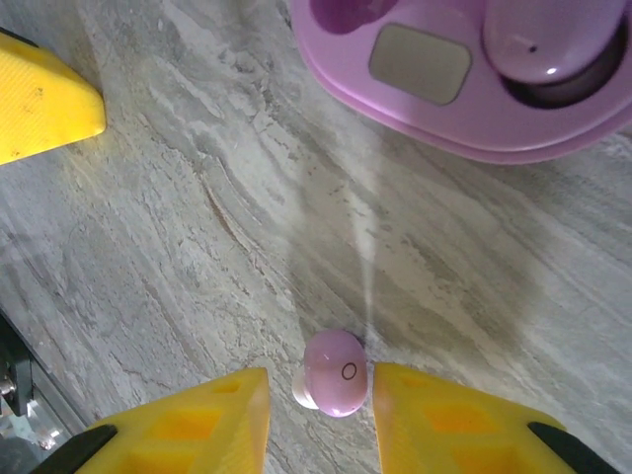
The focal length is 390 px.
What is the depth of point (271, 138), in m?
0.100
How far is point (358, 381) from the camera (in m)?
0.092
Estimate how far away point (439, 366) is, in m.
0.089
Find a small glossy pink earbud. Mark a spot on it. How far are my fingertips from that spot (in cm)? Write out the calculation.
Where the fingertips would meet: pixel (321, 383), depth: about 9.3 cm
Small glossy pink earbud: pixel (332, 385), depth: about 9.1 cm
Forward = object depth - fingertip depth = 9.1 - 9.3 = -0.2 cm
Right of the fingertips: about 0.2 cm
Down from the fingertips: about -0.1 cm
Distance = sqrt(forward^2 + right^2 + down^2) = sqrt((-0.2)^2 + 0.2^2 + (-0.1)^2) = 0.3 cm
